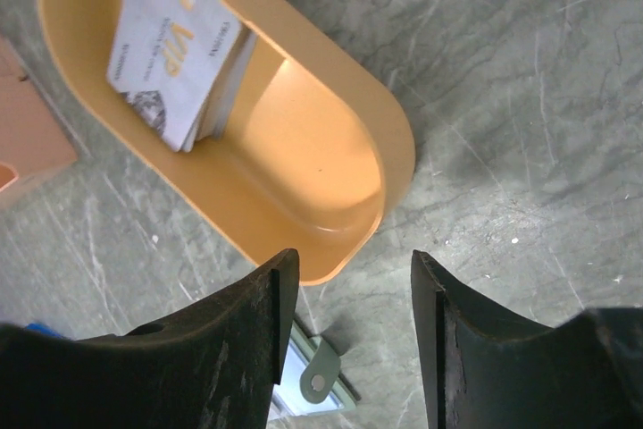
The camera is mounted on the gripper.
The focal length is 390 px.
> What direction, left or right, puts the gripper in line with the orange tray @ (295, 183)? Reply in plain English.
Left, that's it.
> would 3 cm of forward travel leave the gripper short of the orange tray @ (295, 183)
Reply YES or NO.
YES.
